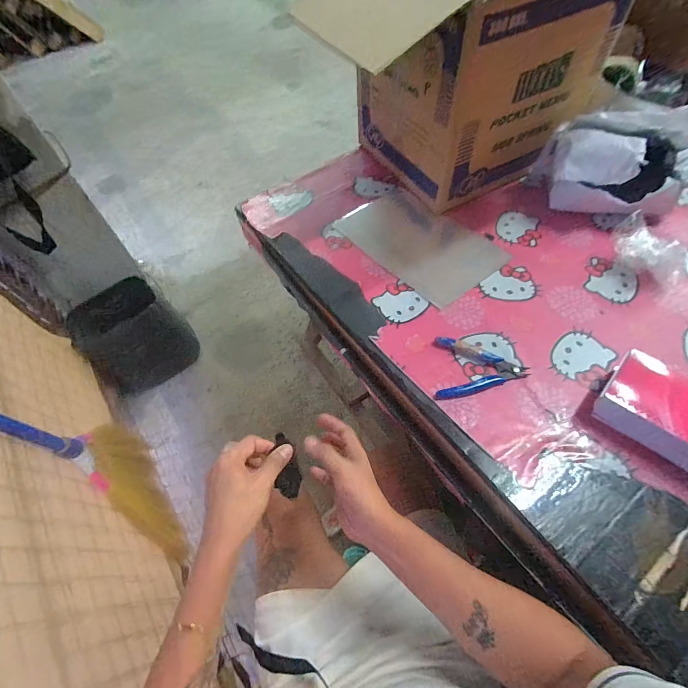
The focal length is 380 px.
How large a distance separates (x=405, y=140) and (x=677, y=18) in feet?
2.072

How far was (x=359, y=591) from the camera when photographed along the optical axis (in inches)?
20.30

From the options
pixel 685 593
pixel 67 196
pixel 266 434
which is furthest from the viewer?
pixel 266 434

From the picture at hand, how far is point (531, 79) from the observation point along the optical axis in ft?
1.826

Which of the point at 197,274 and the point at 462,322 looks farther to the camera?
the point at 197,274

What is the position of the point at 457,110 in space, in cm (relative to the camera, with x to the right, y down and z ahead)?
(15.8, -32.6, 53.3)

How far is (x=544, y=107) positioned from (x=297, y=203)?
435mm

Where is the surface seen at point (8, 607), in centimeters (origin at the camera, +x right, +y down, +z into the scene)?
(-44.1, 34.6, 50.2)

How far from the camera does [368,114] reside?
2.449 feet

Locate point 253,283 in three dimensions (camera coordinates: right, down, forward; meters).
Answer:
(-0.451, -0.303, 1.897)

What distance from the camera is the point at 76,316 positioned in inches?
50.87

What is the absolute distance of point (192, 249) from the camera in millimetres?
2045

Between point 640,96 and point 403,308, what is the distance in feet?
1.991

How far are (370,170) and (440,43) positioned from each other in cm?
26.8

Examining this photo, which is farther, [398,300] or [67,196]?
[67,196]

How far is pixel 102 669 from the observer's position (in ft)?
1.920

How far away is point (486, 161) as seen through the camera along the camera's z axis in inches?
25.26

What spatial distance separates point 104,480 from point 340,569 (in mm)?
662

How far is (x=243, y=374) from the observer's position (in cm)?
157.8

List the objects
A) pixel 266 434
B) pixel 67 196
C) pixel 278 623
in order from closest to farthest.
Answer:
pixel 278 623
pixel 67 196
pixel 266 434

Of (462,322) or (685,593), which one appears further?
(462,322)

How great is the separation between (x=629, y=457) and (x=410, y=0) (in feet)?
2.090

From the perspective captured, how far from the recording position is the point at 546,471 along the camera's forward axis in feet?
1.416
